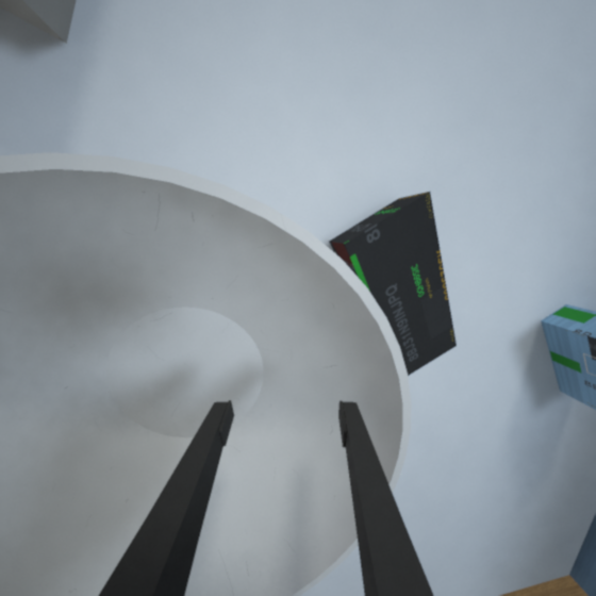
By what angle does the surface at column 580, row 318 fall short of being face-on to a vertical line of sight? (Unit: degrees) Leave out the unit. 90
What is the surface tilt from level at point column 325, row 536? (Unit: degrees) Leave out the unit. 63
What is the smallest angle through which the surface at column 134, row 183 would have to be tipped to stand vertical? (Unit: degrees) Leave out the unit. 22
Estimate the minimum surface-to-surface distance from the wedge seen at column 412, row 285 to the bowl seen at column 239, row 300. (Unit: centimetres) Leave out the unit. 3.5
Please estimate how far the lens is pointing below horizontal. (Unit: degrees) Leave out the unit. 72
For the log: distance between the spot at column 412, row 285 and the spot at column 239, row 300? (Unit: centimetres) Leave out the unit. 11.3
